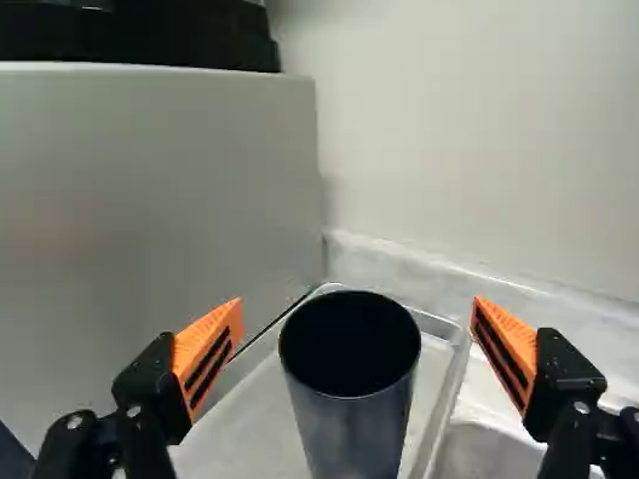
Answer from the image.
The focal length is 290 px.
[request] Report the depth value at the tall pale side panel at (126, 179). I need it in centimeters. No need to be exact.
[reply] ~22 centimeters
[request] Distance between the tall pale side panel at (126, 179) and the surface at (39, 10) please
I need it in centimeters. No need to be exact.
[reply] ~11 centimeters
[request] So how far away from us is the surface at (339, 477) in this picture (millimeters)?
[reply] ~187 millimeters
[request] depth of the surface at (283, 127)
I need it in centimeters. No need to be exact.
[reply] ~33 centimeters
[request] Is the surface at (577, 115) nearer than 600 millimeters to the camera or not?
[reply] yes
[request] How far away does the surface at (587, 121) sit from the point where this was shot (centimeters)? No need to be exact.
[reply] ~26 centimeters
